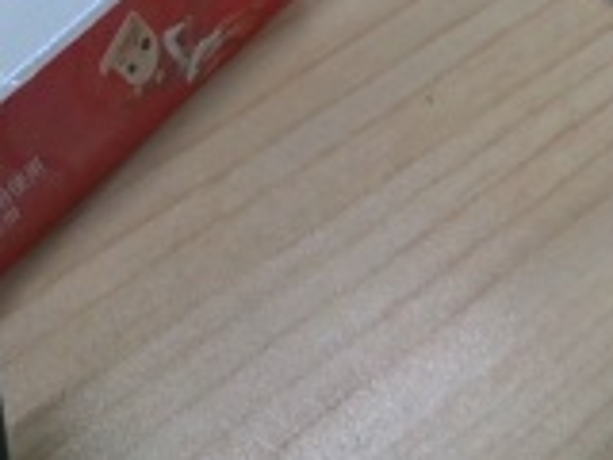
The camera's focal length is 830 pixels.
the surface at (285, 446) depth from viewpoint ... 97 millimetres
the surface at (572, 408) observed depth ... 99 millimetres
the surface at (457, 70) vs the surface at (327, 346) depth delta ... 23 millimetres
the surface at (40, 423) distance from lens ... 99 millimetres
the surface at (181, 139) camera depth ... 121 millimetres
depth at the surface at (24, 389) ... 101 millimetres
